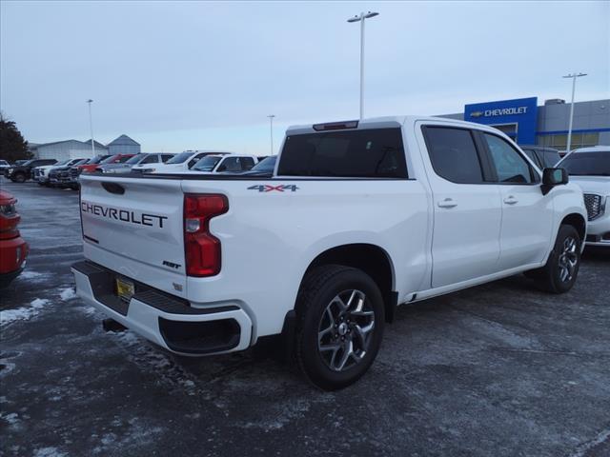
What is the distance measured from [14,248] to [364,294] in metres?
3.69

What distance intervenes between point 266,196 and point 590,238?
21.0ft

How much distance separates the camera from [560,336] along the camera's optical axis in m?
4.45

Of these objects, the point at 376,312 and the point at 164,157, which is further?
the point at 164,157

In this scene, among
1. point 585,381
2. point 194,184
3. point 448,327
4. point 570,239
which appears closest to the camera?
point 194,184

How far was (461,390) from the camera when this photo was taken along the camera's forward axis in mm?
3400

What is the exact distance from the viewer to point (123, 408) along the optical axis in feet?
10.3

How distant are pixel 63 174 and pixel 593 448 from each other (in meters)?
26.5

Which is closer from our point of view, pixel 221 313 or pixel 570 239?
pixel 221 313

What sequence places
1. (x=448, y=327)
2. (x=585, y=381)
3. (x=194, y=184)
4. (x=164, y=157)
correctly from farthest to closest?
(x=164, y=157)
(x=448, y=327)
(x=585, y=381)
(x=194, y=184)

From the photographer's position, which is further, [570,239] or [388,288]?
[570,239]

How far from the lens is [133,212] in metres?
3.09

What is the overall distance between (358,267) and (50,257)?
595 cm

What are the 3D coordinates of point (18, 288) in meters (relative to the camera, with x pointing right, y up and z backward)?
(-3.42, -0.72, -5.86)

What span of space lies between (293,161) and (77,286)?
229 centimetres

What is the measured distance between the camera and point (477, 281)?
181 inches

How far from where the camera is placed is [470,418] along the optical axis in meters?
3.05

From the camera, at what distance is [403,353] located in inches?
159

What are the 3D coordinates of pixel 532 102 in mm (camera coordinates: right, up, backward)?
(19106, 10614, -41250)

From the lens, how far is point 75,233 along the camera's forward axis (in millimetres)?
10320

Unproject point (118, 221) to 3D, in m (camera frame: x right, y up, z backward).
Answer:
(-1.25, 0.05, -3.29)

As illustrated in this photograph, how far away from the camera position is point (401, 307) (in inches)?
210

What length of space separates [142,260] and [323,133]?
7.40 feet
